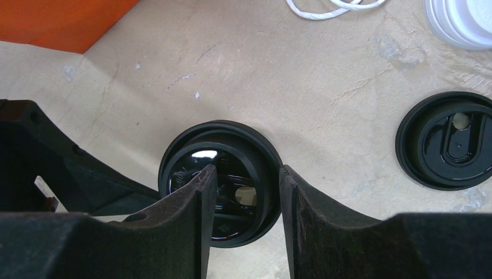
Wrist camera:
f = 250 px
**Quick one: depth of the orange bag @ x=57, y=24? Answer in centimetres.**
21.3 centimeters

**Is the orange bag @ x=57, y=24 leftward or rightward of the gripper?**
left

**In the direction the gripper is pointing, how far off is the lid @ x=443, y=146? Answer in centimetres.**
4.9 centimeters

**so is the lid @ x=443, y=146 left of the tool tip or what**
no

